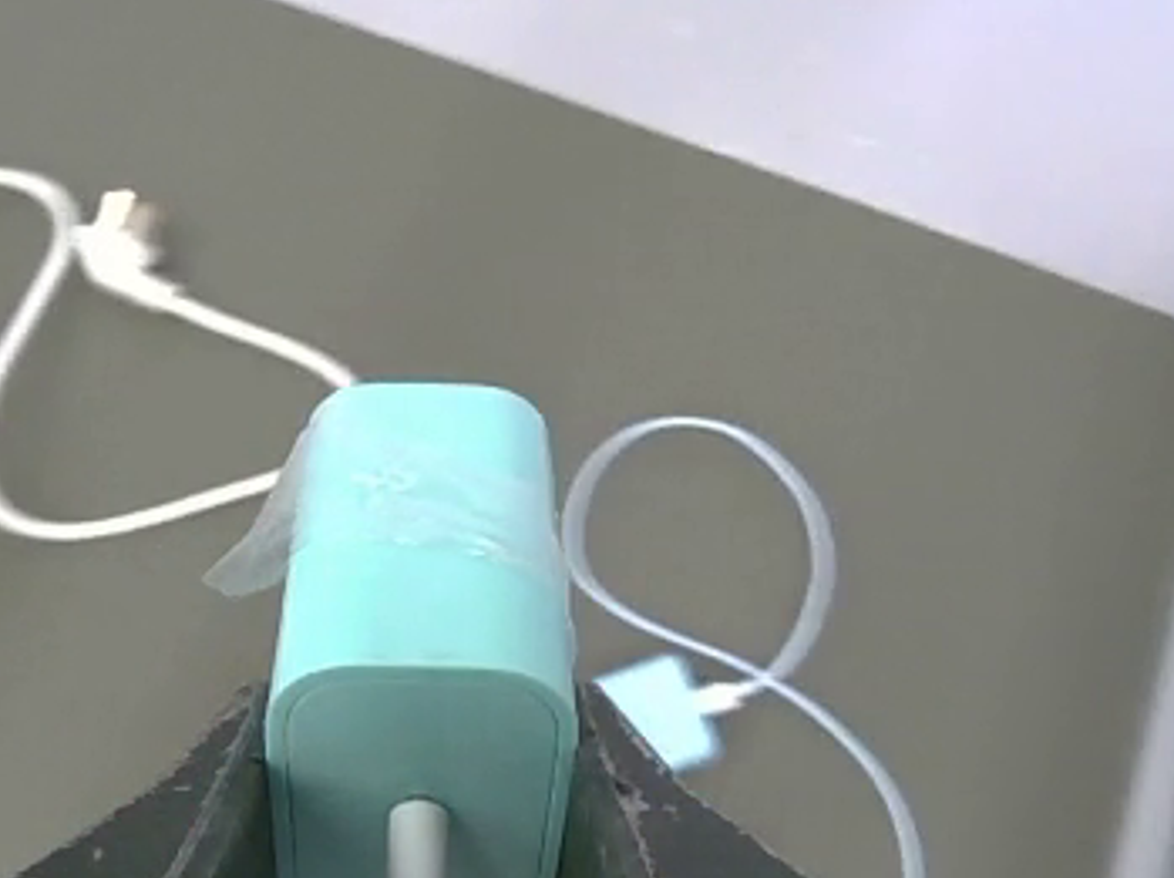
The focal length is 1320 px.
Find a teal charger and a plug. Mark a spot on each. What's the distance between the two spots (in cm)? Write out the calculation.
Teal charger: pixel (425, 664), depth ≈ 11.4 cm
Plug: pixel (116, 250), depth ≈ 58.1 cm
Offset across the image ≈ 20.1 cm
Depth offset = 58.1 - 11.4 = 46.7 cm
Distance = √(offset across the image² + depth offset²) = √(20.1² + 46.7²) = 50.8 cm
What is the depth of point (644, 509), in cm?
54.7
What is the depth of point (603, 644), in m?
0.526
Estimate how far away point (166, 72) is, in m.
0.625
